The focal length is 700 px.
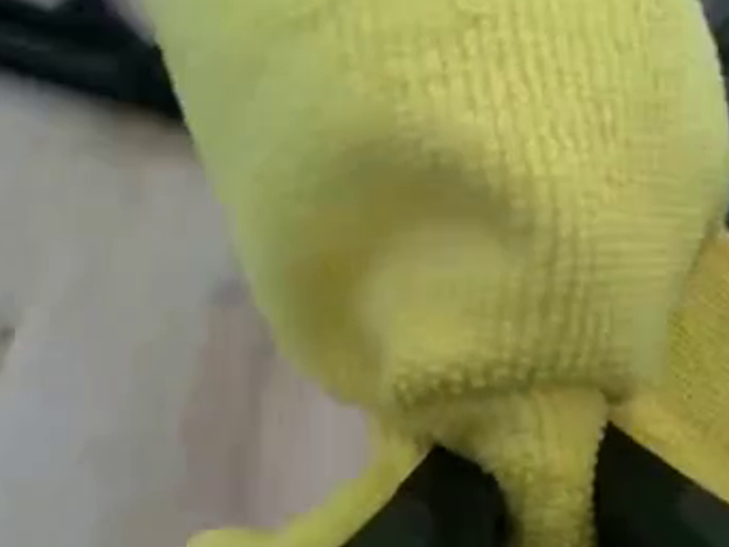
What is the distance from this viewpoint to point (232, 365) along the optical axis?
1.352ft

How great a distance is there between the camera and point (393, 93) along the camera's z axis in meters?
0.079

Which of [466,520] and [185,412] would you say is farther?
[185,412]

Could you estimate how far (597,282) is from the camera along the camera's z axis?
75mm

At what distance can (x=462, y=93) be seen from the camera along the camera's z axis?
0.255 ft

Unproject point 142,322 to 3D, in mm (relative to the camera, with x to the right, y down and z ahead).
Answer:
(-124, 29, 413)

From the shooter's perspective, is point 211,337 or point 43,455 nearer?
point 43,455

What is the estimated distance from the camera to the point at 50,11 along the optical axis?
547mm

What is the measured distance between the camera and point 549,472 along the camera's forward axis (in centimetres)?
7.5

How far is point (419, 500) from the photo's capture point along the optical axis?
0.068 m

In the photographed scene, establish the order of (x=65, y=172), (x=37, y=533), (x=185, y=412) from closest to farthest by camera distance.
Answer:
(x=37, y=533) < (x=185, y=412) < (x=65, y=172)

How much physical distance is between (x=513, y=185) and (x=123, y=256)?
0.398 meters

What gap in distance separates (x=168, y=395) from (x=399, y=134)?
0.335 metres

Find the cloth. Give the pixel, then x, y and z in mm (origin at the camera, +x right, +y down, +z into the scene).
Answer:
(541,445), at (20, 19, 75)

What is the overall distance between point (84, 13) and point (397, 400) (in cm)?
49.8

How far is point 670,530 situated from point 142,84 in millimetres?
527

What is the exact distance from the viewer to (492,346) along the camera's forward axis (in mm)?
76

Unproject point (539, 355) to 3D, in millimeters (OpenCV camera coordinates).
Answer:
(20, 9, 76)
